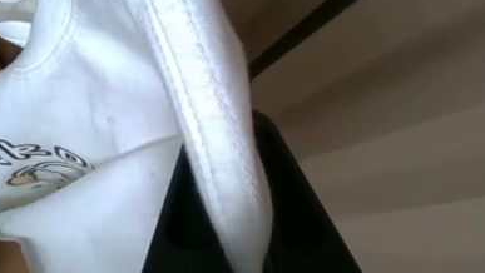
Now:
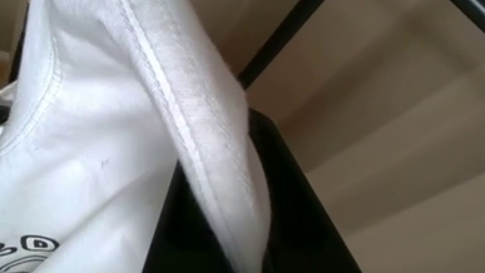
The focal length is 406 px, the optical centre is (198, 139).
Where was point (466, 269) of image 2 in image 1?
out of view
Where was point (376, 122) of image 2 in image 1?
[442, 100]
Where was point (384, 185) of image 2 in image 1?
[431, 167]
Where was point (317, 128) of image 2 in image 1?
[375, 94]
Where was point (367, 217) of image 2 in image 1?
[404, 195]
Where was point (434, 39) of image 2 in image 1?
out of view
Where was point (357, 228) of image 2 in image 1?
[390, 204]
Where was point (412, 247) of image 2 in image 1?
[443, 235]
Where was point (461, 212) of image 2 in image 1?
out of view
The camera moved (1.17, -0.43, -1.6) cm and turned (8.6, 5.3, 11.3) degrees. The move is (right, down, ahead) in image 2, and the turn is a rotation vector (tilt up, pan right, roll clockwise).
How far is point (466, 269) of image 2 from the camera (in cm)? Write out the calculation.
In image 1: out of view, so can't triangulate
Depth ~ 72.2 cm
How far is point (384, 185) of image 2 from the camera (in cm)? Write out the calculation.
In image 1: (431, 167)
Lens distortion: small
Corrected for the turn = (431, 167) rotated by (-8.6, -5.3, -11.3) degrees = (393, 185)
Shift in x = 393 - 384 = 9 px, too small to triangulate
Depth ~ 74.2 cm
